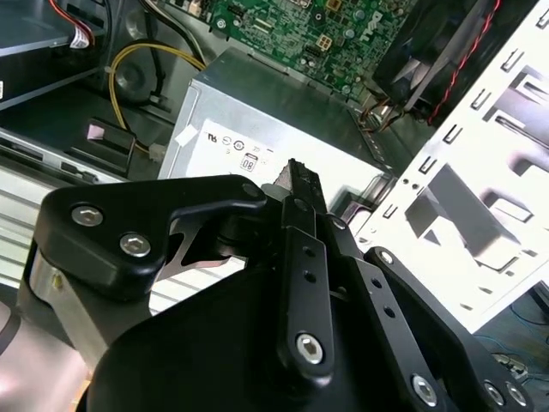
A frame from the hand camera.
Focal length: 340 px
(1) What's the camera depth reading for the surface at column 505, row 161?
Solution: The distance between the lens and the surface at column 505, row 161 is 373 mm.
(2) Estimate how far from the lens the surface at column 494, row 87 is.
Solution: The depth of the surface at column 494, row 87 is 176 mm.
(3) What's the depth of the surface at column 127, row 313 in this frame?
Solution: The camera sees the surface at column 127, row 313 at a depth of 70 mm.
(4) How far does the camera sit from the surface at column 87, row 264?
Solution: The depth at the surface at column 87, row 264 is 69 mm.
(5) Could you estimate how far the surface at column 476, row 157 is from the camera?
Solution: The surface at column 476, row 157 appears at a camera distance of 372 mm.
